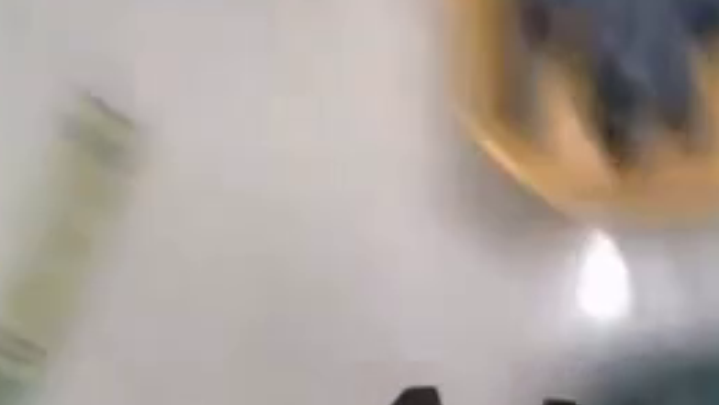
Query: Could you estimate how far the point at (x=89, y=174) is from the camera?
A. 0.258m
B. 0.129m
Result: A
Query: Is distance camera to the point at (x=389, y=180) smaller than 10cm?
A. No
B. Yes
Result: A
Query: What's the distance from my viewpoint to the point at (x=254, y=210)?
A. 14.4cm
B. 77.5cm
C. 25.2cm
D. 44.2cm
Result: C
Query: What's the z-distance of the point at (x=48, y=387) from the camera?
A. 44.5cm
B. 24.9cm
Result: B
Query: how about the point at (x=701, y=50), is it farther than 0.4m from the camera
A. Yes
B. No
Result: B
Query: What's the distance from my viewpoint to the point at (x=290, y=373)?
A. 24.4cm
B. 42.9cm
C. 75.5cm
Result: A
